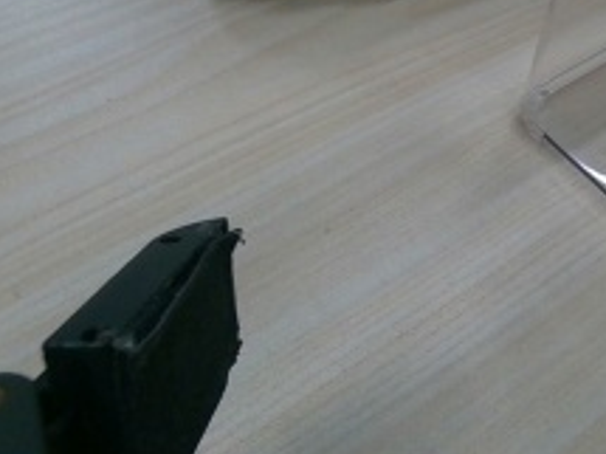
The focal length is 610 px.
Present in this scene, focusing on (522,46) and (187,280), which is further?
(522,46)

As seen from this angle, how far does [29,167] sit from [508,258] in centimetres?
13.1

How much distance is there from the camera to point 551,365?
137mm

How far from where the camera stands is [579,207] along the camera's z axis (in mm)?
158

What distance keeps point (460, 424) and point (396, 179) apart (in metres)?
0.068

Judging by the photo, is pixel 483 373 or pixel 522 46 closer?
pixel 483 373

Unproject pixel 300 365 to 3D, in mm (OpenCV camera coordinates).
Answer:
(0, 32, 143)

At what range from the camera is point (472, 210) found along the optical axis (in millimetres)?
161

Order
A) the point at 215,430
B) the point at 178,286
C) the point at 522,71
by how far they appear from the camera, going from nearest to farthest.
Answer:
the point at 178,286 → the point at 215,430 → the point at 522,71

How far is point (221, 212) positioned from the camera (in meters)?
0.167

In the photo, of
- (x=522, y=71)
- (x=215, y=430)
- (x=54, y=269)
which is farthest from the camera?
(x=522, y=71)

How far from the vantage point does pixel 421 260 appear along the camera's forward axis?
0.154 metres

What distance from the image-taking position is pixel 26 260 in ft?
0.538

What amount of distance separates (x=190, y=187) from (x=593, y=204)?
0.110 m

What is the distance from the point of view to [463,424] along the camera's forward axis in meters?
0.132

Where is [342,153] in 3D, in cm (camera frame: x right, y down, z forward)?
(1.2, -2.1, 17.4)

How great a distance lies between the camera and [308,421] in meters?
0.136

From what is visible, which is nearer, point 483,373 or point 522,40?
point 483,373

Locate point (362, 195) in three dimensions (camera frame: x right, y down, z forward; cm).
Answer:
(1.7, -0.8, 16.6)

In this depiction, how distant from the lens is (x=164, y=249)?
0.291 ft

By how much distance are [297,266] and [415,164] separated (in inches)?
1.77
